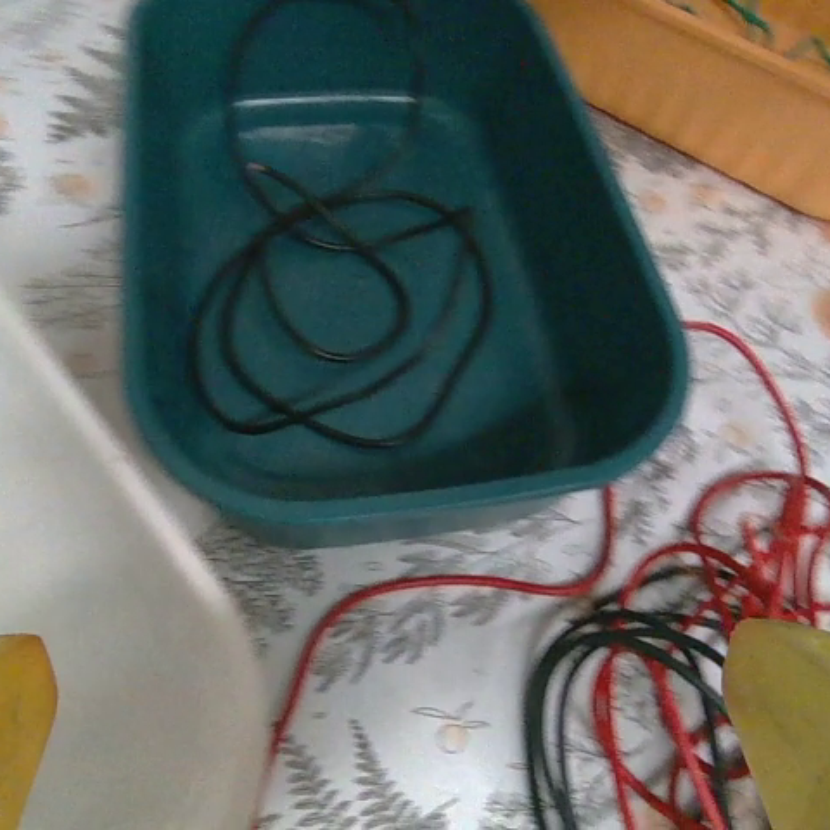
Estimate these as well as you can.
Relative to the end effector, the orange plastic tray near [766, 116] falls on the right.
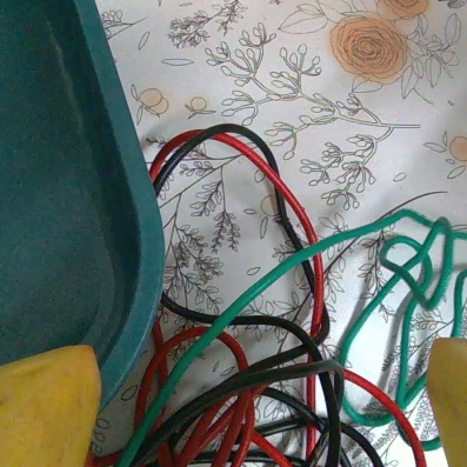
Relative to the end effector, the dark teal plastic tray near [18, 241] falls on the left.
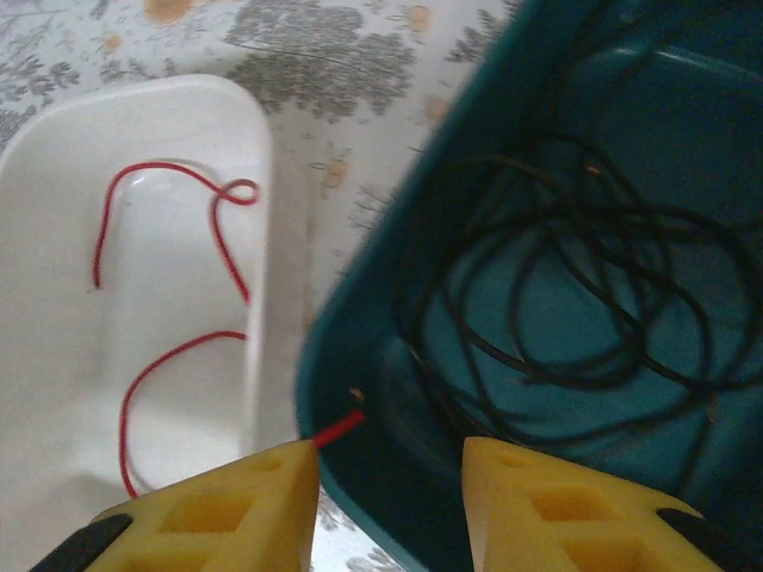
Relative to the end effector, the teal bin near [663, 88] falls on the right.
